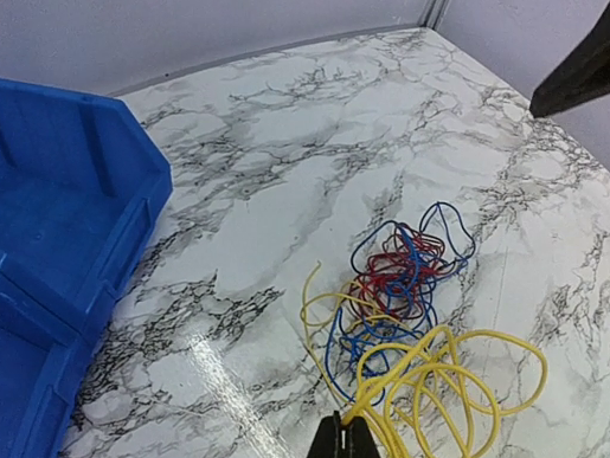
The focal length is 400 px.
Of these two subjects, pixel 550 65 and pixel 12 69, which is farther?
pixel 550 65

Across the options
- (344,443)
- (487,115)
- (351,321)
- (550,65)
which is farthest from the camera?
(550,65)

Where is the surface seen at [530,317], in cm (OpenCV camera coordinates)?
(21.5, 8.7, 33.5)

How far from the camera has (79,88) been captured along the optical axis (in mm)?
422

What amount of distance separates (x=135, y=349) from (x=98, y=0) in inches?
14.35

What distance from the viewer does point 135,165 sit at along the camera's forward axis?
303 millimetres

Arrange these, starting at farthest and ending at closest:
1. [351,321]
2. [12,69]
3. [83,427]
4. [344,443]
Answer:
[12,69], [351,321], [83,427], [344,443]

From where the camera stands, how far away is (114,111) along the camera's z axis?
263 millimetres

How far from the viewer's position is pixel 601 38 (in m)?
0.095

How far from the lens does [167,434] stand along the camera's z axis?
0.242m

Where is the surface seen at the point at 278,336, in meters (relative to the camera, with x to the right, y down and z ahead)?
(-0.021, 0.082, 0.298)

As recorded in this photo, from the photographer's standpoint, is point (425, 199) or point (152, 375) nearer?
point (152, 375)

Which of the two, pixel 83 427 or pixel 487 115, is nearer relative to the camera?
pixel 83 427

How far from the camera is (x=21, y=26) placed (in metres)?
0.316

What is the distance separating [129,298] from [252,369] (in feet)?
0.372

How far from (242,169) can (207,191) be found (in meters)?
0.043

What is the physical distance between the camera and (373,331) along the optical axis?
310mm

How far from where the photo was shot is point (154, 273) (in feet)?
1.030

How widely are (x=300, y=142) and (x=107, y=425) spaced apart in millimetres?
330

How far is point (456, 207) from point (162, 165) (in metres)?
0.295

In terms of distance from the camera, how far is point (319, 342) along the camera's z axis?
11.82 inches

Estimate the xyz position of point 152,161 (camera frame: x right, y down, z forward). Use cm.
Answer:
(-12.0, -5.2, 29.5)

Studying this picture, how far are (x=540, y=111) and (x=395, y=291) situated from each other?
0.234 m
